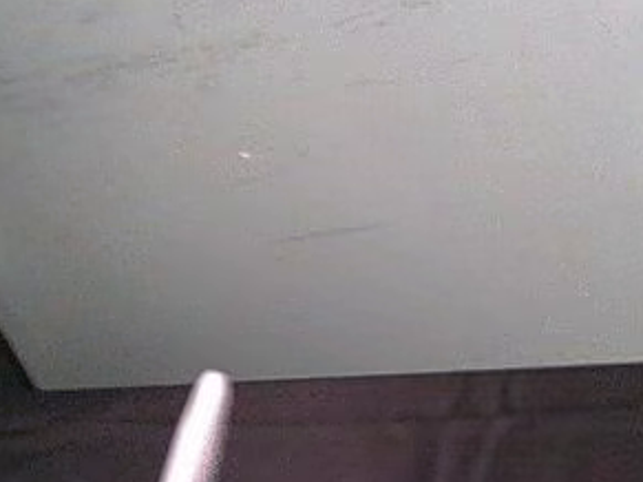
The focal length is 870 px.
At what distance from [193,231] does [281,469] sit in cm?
47.6

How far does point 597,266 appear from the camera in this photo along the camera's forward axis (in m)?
0.765

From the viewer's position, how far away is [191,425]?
199mm

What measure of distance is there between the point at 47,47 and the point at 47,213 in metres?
0.190

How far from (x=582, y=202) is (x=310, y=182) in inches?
9.56

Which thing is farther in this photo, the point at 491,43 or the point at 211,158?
the point at 211,158

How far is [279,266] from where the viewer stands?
34.66 inches

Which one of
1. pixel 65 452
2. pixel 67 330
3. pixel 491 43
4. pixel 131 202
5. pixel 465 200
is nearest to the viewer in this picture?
pixel 65 452

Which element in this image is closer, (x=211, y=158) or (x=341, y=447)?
(x=341, y=447)

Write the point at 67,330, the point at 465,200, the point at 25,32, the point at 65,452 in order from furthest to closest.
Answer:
the point at 67,330 > the point at 25,32 > the point at 465,200 > the point at 65,452

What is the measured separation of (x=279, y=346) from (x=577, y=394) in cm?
53.9

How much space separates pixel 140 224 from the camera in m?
0.911

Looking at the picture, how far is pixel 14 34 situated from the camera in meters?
0.844

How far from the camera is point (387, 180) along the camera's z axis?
2.593ft

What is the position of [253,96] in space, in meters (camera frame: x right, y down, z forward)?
(-0.061, -0.127, 0.792)

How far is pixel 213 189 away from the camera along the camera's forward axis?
0.859 m

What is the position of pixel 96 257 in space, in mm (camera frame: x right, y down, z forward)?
(-248, 20, 955)

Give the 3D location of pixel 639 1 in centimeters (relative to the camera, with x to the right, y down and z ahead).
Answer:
(22.9, -17.1, 64.9)

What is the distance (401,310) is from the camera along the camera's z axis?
0.858 m

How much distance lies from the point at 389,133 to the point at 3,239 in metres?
0.486

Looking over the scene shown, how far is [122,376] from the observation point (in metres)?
1.042

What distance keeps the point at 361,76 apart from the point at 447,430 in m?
0.394

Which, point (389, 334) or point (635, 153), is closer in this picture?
point (635, 153)
